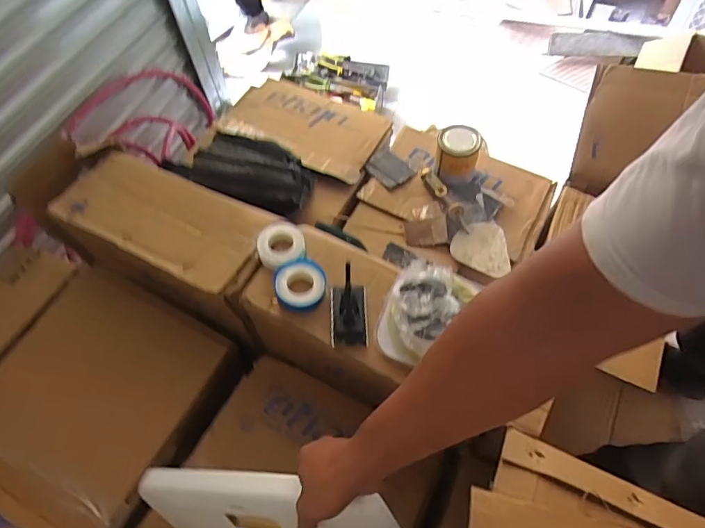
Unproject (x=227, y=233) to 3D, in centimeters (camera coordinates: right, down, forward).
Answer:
(-19.2, -4.7, 72.3)

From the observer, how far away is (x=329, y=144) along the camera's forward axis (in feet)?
3.334

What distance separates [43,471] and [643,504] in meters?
0.818

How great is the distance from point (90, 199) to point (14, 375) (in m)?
0.339

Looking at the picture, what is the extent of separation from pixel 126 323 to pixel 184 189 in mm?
282

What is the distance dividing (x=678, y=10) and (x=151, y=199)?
1.954 meters

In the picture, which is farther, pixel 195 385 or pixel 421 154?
pixel 421 154

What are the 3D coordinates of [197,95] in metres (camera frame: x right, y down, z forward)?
(-0.489, -0.533, 1.497)

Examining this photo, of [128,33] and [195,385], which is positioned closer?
[195,385]

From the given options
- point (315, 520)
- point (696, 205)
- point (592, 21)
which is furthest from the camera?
point (592, 21)

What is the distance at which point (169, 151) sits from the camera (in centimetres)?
133.8

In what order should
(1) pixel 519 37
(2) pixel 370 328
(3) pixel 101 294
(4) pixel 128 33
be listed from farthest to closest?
(1) pixel 519 37
(4) pixel 128 33
(3) pixel 101 294
(2) pixel 370 328

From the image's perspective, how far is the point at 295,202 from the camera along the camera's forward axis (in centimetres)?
88.4

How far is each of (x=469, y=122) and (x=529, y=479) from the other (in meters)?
2.132

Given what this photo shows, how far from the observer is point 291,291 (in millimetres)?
641

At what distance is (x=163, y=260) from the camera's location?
2.293ft

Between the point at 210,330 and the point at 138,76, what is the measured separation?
0.802 meters

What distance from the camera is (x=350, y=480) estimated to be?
44.7 cm

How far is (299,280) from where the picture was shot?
0.664 meters

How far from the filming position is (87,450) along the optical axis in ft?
2.472

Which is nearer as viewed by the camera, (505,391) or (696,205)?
(696,205)

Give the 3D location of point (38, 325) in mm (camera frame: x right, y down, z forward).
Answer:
(-564, 111, 851)

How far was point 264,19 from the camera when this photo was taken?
1.892 meters
